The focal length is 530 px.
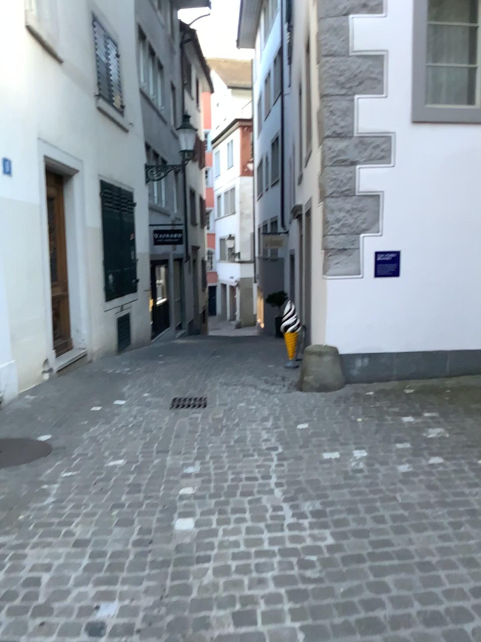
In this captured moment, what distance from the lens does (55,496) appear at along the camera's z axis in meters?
3.16

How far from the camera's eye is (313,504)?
291 centimetres

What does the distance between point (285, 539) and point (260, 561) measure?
230 mm

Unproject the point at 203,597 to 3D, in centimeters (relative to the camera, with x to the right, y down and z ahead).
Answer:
(-15, 113, 213)

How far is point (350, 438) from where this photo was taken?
3.99 meters

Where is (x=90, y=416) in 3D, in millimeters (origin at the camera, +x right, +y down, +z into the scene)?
(-1377, 943, 4922)

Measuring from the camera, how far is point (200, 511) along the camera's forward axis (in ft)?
9.55

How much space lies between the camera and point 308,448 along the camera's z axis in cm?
382

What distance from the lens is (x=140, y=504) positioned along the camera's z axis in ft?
9.96

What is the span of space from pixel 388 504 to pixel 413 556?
0.53 m

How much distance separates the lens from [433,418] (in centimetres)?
441

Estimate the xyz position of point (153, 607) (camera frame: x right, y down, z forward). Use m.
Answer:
(-0.34, 1.14, 2.07)

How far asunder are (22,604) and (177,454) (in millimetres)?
1817

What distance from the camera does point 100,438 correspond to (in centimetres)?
427

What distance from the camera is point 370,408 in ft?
15.9
